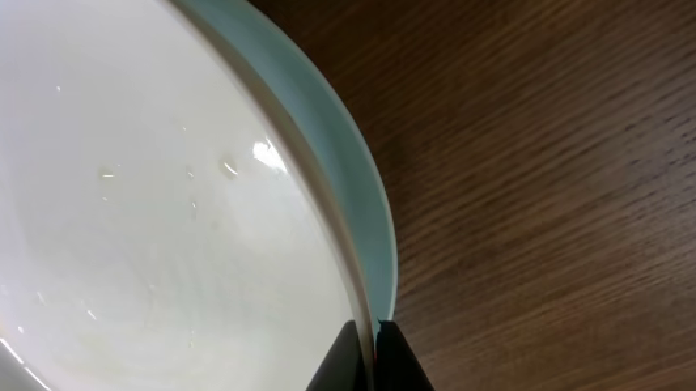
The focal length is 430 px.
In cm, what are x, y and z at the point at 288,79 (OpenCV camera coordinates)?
(-1.7, -3.4, 12.4)

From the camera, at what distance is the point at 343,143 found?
130 millimetres

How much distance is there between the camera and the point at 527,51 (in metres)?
0.116

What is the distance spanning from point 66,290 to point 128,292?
0.095 ft

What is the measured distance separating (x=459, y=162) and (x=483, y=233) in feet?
0.087

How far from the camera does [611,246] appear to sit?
13.7 cm

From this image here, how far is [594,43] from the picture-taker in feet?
0.371

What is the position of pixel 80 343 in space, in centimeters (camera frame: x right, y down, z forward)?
(-10.0, 5.5, 16.4)

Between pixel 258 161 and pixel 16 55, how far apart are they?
0.277ft

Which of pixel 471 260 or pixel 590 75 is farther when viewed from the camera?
pixel 471 260

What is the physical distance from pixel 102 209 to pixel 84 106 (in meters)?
0.034

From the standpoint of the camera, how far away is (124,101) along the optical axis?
12.7 centimetres

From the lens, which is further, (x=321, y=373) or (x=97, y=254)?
(x=97, y=254)

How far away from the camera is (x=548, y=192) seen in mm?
132

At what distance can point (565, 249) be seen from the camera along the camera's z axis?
0.455 feet

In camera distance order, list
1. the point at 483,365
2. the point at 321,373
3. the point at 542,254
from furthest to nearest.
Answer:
the point at 483,365 > the point at 542,254 > the point at 321,373

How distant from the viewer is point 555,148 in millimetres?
126

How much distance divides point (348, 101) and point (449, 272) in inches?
2.69

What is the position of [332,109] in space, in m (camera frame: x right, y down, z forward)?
(-0.004, -0.026, 0.126)

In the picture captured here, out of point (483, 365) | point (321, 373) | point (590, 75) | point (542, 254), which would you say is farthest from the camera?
point (483, 365)

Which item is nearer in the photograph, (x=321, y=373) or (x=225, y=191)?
(x=321, y=373)

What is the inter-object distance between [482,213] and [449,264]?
0.072 ft

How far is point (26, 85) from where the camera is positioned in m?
0.135
